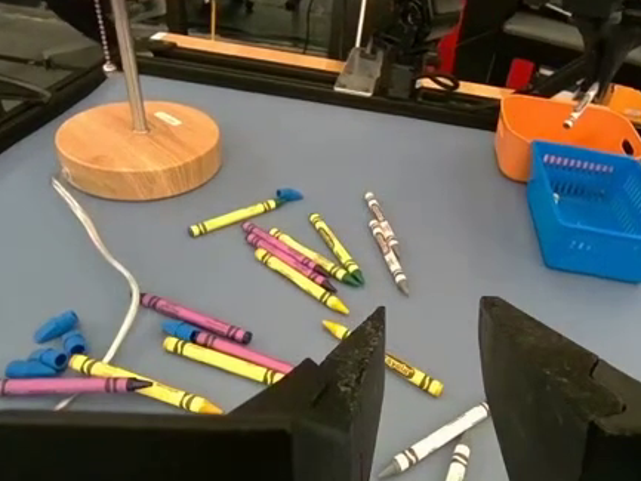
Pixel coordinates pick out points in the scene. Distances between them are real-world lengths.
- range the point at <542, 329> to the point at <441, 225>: 14 inches.
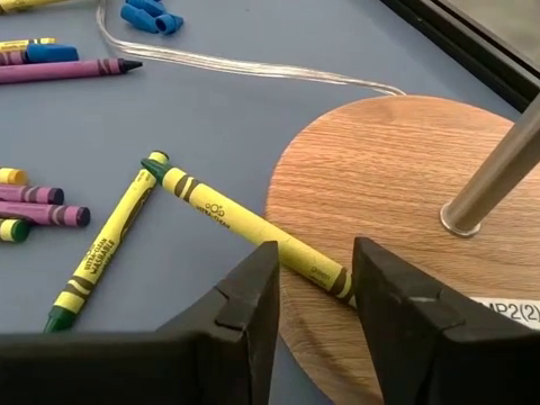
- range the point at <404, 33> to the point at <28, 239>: 10 inches.
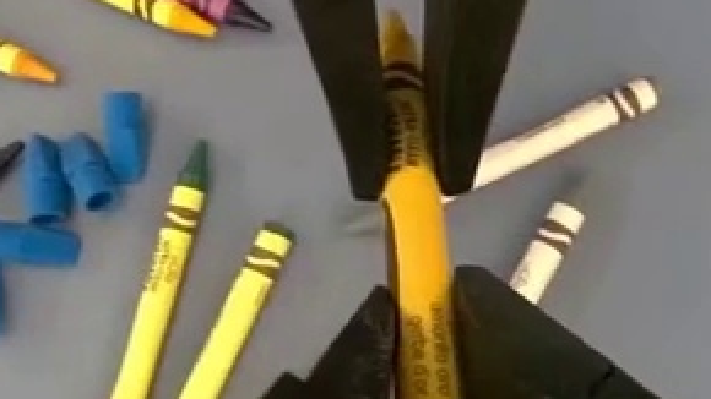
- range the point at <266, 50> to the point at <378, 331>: 6 inches.
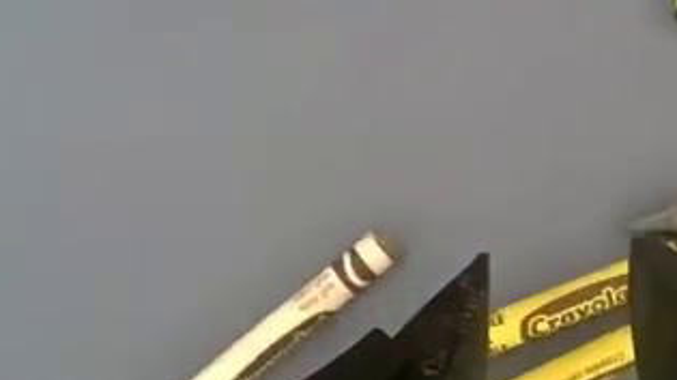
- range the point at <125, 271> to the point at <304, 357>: 2 inches.
